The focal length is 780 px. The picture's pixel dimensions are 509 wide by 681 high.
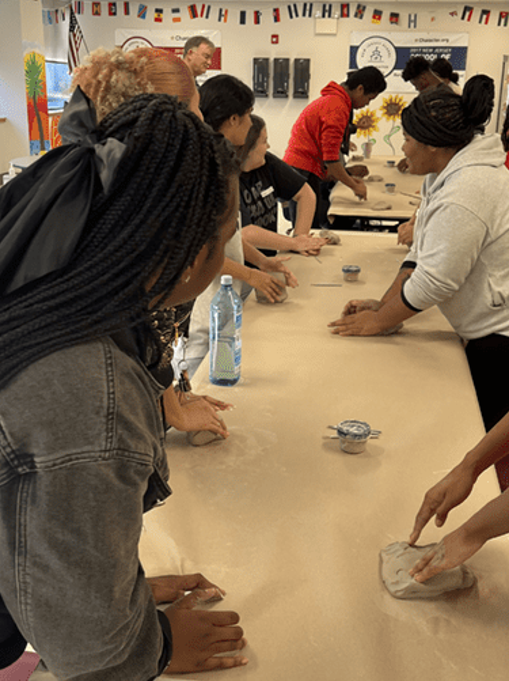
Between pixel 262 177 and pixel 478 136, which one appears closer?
pixel 478 136

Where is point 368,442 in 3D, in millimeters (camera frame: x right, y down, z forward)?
(230, 204, 1567)

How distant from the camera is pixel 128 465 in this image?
727 mm

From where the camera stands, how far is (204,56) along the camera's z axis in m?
4.77

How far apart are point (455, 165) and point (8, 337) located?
1724 mm

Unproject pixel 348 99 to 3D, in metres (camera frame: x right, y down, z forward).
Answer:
(0.62, -1.58, 5.06)

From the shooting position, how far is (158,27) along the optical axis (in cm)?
1306

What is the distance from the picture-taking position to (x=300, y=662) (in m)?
0.99

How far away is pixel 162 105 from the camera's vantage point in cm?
82

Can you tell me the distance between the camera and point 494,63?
40.3ft

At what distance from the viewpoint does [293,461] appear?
4.85 feet

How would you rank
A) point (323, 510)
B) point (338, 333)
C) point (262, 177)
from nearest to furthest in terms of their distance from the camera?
point (323, 510), point (338, 333), point (262, 177)

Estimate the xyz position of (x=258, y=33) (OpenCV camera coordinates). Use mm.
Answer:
(68, -5084, 12750)

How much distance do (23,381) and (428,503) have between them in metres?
0.72

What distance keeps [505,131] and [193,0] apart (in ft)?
40.6

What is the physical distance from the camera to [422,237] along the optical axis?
2.22 m

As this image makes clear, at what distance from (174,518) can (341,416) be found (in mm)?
527

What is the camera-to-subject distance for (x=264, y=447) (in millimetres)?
1524

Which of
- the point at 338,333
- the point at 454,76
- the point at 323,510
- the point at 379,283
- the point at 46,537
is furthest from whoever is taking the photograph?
the point at 454,76

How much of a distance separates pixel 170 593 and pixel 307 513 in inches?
12.2

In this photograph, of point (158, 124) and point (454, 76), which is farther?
point (454, 76)

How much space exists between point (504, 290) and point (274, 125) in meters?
11.5
